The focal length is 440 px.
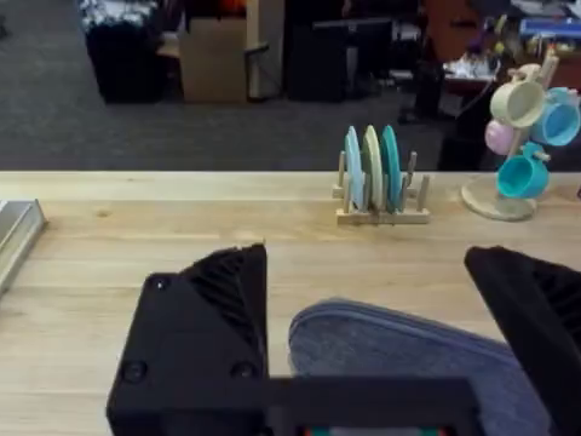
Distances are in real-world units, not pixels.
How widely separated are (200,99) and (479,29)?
7.210 ft

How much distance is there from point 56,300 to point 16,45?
5.102 metres

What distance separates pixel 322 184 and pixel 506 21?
1480 mm

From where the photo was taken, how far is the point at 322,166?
2533mm

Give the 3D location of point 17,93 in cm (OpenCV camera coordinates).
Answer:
(-216.9, -98.7, 340.5)

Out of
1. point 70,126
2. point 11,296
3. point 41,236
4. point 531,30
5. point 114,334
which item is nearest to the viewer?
point 114,334

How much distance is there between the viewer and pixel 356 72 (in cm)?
328.3

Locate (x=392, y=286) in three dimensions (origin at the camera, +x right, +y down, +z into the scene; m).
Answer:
(0.119, 0.080, 0.522)

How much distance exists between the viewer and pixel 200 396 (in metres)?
0.096

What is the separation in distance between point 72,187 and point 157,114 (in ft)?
8.468

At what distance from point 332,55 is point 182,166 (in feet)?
4.500

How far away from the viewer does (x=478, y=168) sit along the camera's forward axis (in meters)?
1.621

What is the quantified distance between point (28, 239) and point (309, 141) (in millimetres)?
2331

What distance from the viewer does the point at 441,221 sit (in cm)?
62.6

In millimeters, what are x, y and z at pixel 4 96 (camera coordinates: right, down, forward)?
(-2246, -955, 3356)

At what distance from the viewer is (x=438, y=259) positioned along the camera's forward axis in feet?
1.843

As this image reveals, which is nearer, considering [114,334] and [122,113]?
[114,334]

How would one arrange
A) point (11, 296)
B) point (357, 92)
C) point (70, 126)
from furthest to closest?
1. point (357, 92)
2. point (70, 126)
3. point (11, 296)

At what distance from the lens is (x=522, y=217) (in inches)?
24.74

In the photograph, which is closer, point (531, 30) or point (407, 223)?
point (407, 223)

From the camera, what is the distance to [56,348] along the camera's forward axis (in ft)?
1.437

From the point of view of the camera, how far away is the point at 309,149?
2.695 metres
